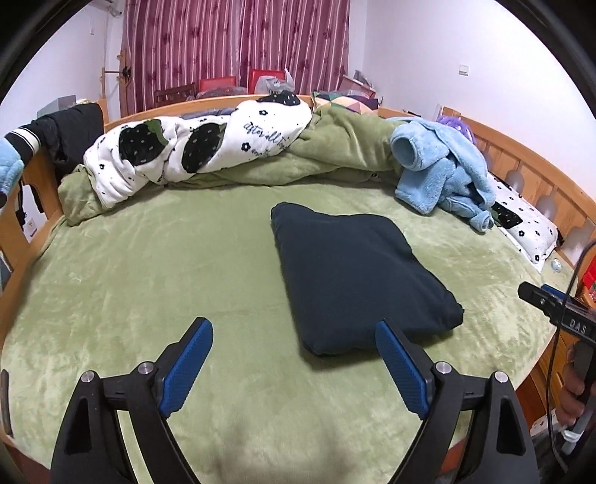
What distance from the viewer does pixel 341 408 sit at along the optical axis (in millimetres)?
234

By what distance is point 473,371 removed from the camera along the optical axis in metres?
0.256

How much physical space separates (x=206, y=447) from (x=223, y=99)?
1119mm

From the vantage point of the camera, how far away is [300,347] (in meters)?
0.299

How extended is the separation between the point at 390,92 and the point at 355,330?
2243 millimetres

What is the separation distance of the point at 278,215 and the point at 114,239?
1.386ft

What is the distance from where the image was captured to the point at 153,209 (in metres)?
0.550

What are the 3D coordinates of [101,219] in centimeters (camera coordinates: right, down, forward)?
(-59.1, -12.0, 50.9)

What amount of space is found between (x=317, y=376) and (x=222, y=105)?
3.415 ft

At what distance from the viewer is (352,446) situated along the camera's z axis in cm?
19.7

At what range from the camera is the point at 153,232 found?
471 millimetres

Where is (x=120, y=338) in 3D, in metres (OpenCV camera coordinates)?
(-0.275, 0.126, 0.269)

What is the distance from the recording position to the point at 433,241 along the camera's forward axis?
515mm

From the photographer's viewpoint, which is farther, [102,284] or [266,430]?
[102,284]

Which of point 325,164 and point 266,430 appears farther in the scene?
point 325,164

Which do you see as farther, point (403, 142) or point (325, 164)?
point (325, 164)

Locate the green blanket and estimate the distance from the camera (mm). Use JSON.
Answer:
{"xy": [149, 268], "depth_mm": 386}

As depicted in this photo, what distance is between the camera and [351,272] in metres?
0.331
